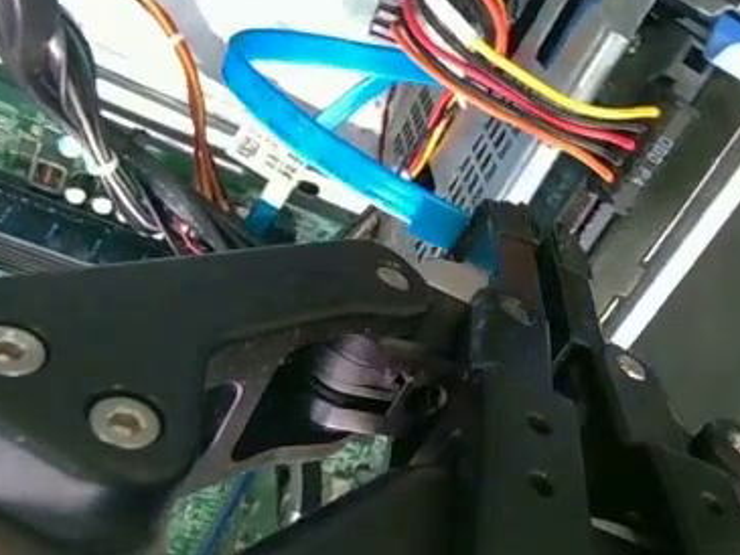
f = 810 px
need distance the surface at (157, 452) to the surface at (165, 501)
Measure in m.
0.004
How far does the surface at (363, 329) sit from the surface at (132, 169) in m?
0.157
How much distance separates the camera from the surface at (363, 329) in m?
0.105
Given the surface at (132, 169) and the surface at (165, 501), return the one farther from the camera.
surface at (132, 169)
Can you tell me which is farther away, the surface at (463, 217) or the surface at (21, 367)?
surface at (463, 217)
